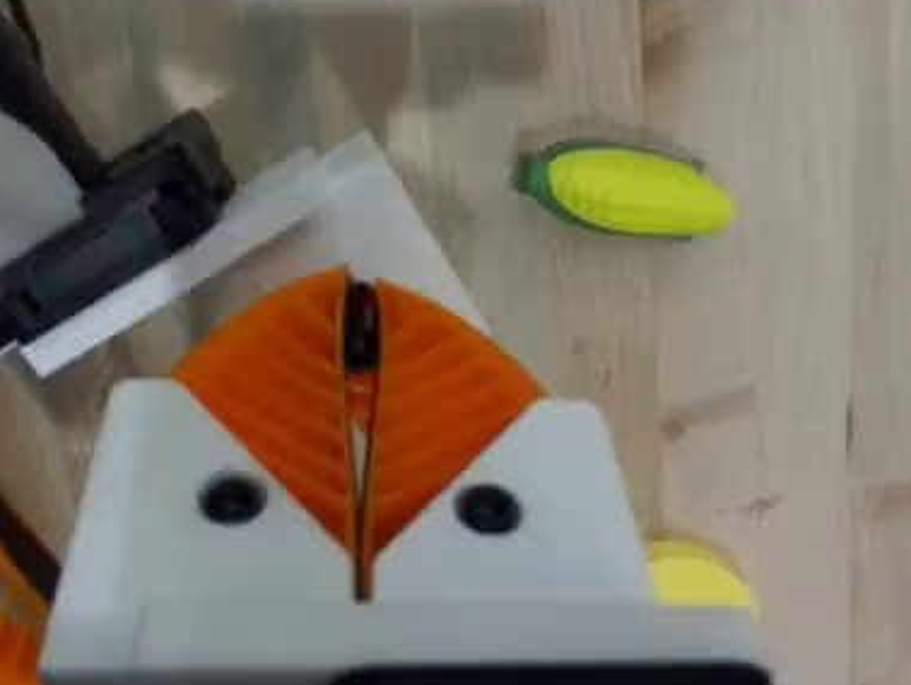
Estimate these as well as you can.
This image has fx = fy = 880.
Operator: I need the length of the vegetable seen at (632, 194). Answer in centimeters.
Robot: 9.1 cm
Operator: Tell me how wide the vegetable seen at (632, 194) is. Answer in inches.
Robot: 1.5 in
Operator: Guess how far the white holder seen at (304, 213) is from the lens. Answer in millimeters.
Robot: 185 mm
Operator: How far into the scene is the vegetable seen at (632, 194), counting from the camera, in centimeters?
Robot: 35.4 cm
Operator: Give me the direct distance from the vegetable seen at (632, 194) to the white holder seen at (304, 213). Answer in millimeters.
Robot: 211 mm
